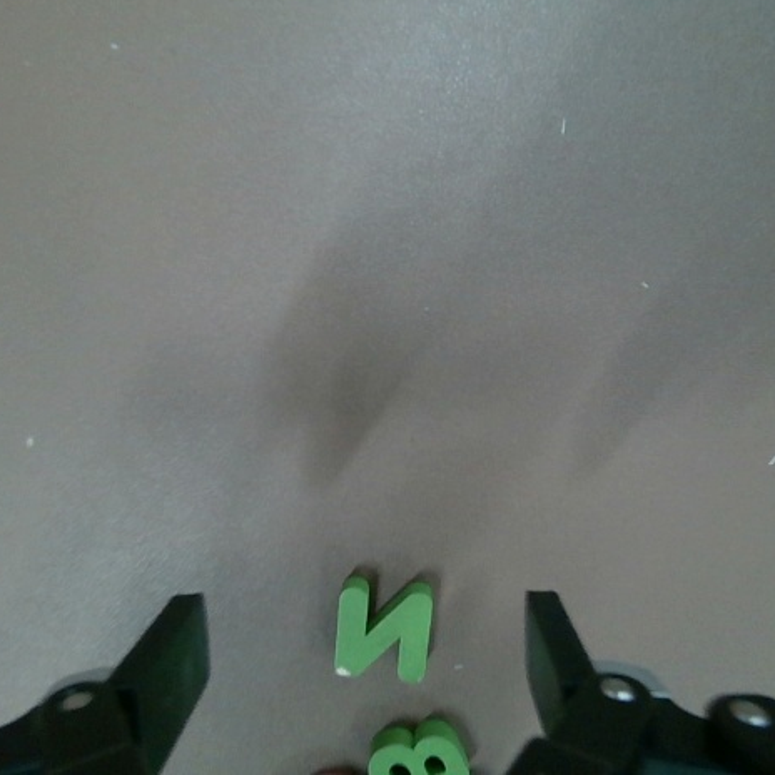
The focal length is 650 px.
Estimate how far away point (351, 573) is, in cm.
21.1
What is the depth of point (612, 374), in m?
0.201
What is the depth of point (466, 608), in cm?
21.4
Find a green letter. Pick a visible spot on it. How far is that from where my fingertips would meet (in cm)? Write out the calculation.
Where the fingertips would meet: at (365, 612), depth: about 16.4 cm
Green letter: at (406, 620), depth: about 20.9 cm
Forward = object depth - fingertip depth = 20.9 - 16.4 = 4.5 cm
Right of the fingertips: about 1.0 cm
Down from the fingertips: about 1.9 cm
Distance = sqrt(forward^2 + right^2 + down^2) = sqrt(4.5^2 + 1.0^2 + 1.9^2) = 5.0 cm
